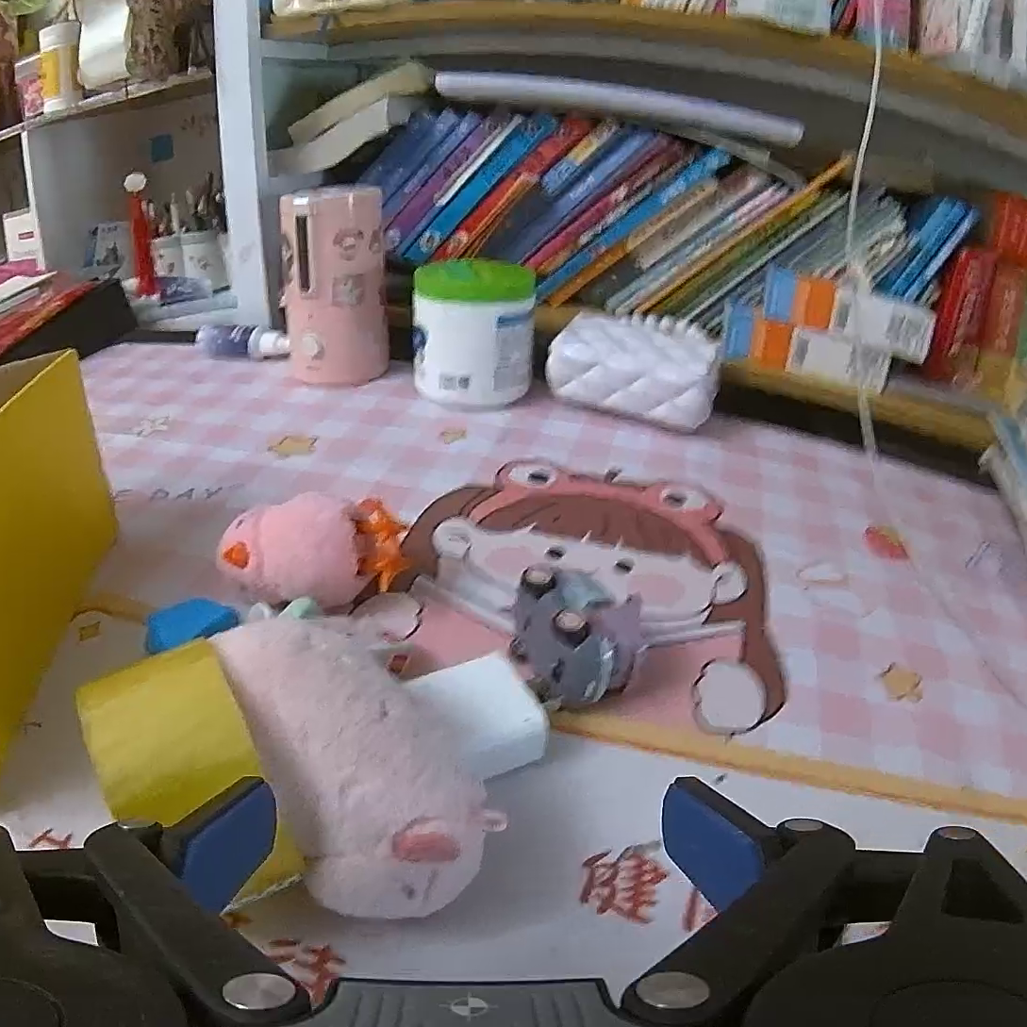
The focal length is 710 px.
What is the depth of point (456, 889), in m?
0.201
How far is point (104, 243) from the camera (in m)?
0.788
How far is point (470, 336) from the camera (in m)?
0.483
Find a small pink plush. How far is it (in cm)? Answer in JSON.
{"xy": [292, 559], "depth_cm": 31.2}
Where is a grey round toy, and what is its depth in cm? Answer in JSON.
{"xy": [575, 644], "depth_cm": 26.9}
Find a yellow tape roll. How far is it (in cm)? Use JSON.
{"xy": [160, 738], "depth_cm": 17.2}
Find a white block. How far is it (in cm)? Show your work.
Pixel: (481, 715)
Endpoints: (451, 667), (528, 764)
Apparent size = √((528 - 451)² + (764 - 667)²) = 124 px
Physical size ≈ 4.8 cm
Distance = focal length · physical size / apparent size = 710 · 4.8 / 124 = 27.5 cm
